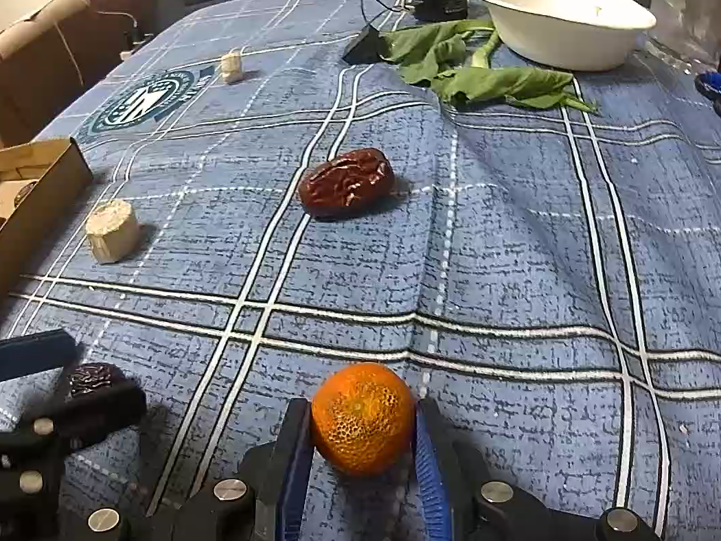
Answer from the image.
If the rule is 'grab the red date near x=347, y=185 unless it is closer to the camera than the orange near x=362, y=412', should the red date near x=347, y=185 be grabbed?
(A) no
(B) yes
B
Rotating the image by a half turn, which half holds the white bowl near x=557, y=21, right or left?
(A) right
(B) left
B
If a printed copy of the photo were rotated by 180 degrees twice, where would the blue cloth near x=606, y=294 be, right or left?
(A) right
(B) left
A
Within the frame, could more equal-width items be lined up side by side to the left of the blue cloth near x=606, y=294 than to its right?
(A) yes
(B) no
A
Which way should the wrist camera pan, right or left, to bring the white bowl near x=557, y=21 to the middle of the image?
(A) left
(B) right
B
